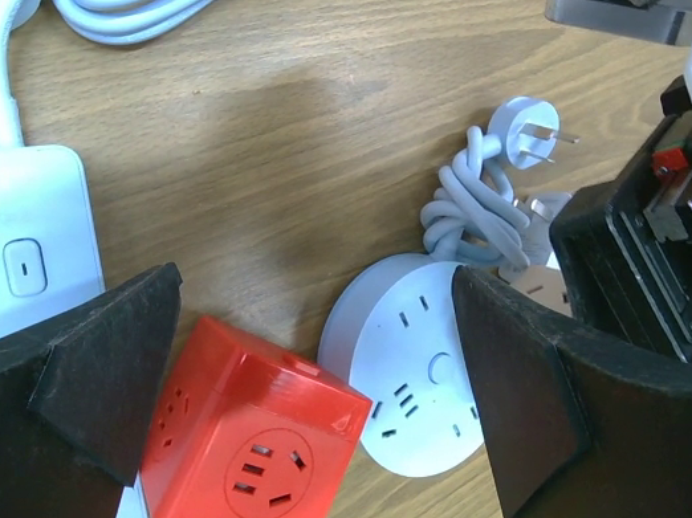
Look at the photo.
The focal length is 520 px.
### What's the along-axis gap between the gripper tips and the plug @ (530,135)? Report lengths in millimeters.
approximately 115 mm

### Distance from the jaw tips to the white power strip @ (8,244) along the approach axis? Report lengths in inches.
approximately 0.6 in

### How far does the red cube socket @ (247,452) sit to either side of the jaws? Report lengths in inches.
left 0.9 in

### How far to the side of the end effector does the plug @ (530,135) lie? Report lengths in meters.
right 0.104 m

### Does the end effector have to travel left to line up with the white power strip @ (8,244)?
yes

